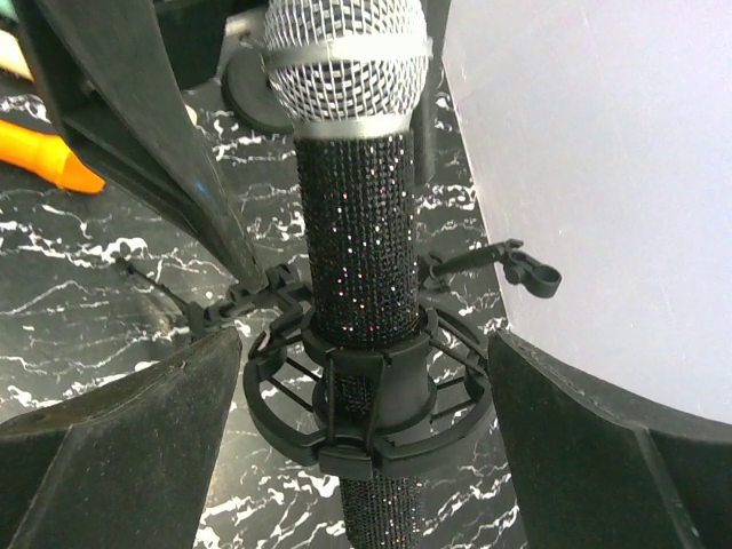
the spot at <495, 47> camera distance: 26 inches
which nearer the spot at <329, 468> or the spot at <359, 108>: the spot at <359, 108>
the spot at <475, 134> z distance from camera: 29 inches
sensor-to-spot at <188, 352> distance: 5 inches
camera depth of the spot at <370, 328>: 6 inches
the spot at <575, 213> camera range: 24 inches
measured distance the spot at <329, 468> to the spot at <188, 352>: 3 inches
